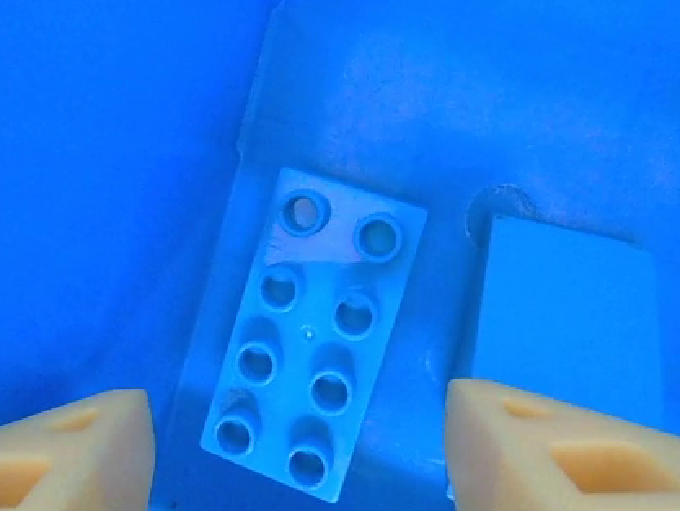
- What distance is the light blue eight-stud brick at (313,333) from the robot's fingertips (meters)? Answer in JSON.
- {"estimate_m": 0.037}
